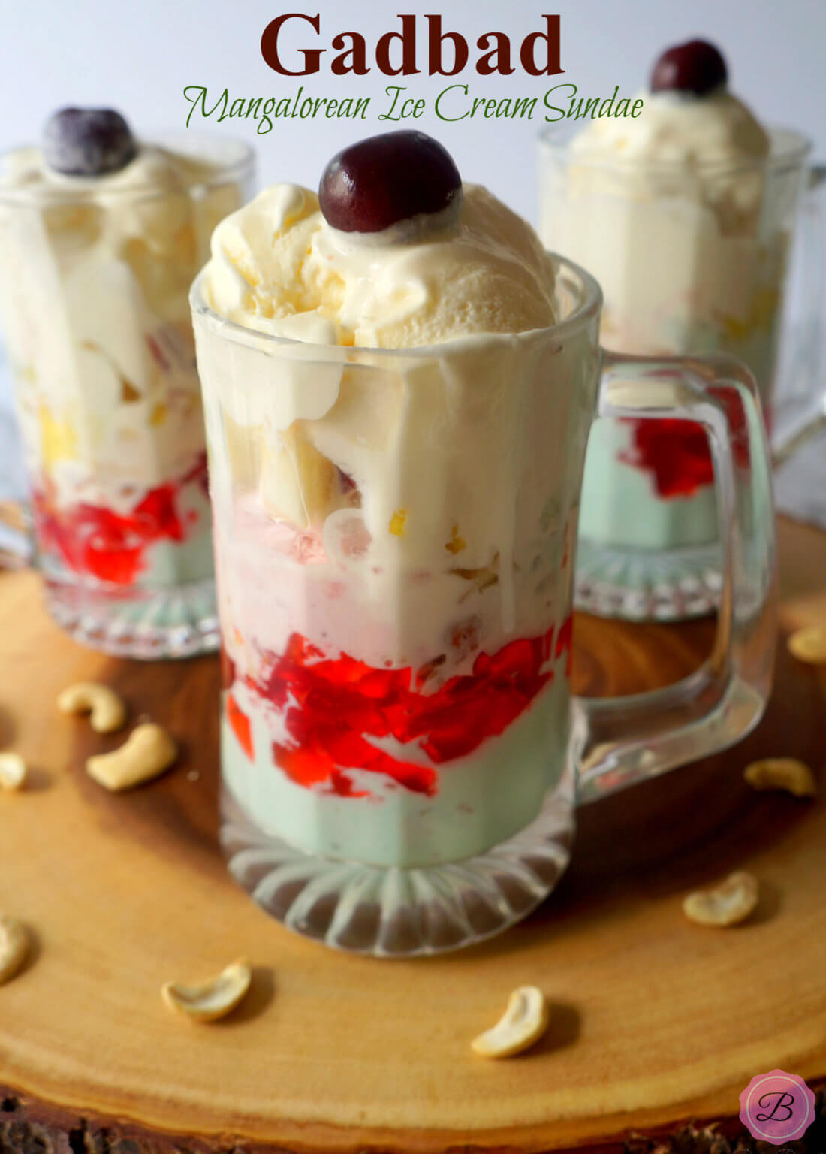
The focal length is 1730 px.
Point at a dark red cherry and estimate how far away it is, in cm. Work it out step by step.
Location: (387, 182)
Edge pixels: (318, 197), (456, 167)
Span in the image = sqrt((456 - 318)^2 + (197 - 167)^2) = 141 px
Actual span: about 2.5 cm
Depth = focal length * actual span / span in the image = 1730 * 2.5 / 141 = 30.7 cm
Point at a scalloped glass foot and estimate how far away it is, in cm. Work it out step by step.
Location: (398, 890)
Edge pixels: (246, 890), (557, 880)
Span in the image = sqrt((557 - 246)^2 + (890 - 880)^2) = 311 px
Actual span: about 6.7 cm
Depth = focal length * actual span / span in the image = 1730 * 6.7 / 311 = 37.3 cm
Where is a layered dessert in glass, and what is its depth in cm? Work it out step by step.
Location: (393, 508)
Edge pixels: (387, 139), (399, 865)
Span in the image = sqrt((399 - 387)^2 + (865 - 139)^2) = 726 px
Actual span: about 13.9 cm
Depth = focal length * actual span / span in the image = 1730 * 13.9 / 726 = 33.1 cm
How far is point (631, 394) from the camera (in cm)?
35.2
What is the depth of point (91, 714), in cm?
46.0
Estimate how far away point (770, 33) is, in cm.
53.3
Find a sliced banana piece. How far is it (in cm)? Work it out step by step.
Location: (298, 481)
Edge pixels: (283, 433), (313, 527)
Span in the image = sqrt((313 - 283)^2 + (527 - 433)^2) = 99 px
Actual span: about 1.8 cm
Depth = focal length * actual span / span in the image = 1730 * 1.8 / 99 = 31.5 cm
